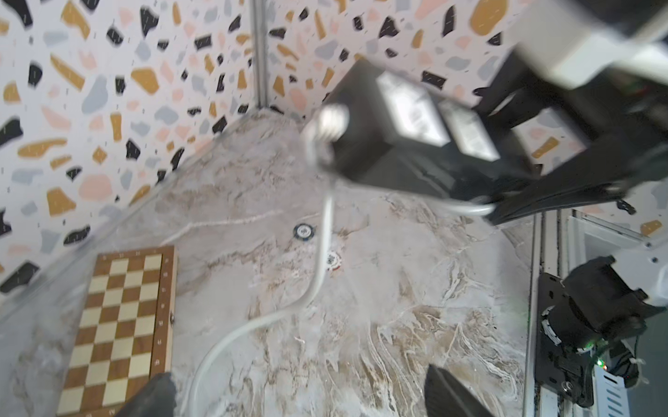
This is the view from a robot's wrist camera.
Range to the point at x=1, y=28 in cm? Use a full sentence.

The depth of the point at x=1, y=28 is 35.0 centimeters.

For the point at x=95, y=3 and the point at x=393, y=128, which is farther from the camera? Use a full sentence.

Ranking the point at x=95, y=3 and the point at x=393, y=128 by depth, the farther comes out as the point at x=95, y=3.

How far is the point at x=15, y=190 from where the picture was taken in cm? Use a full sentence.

Seen from the camera, the point at x=15, y=190 lies at a depth of 41.7 centimeters.

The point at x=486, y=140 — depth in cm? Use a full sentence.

The camera sees the point at x=486, y=140 at a depth of 19.3 centimeters.

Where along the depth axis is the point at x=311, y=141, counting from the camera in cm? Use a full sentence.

From the lens, the point at x=311, y=141 is about 14.9 centimeters away.

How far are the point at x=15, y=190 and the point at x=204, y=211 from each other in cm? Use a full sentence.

A straight line from the point at x=15, y=190 to the point at x=204, y=211 would be 28.6 centimeters long.

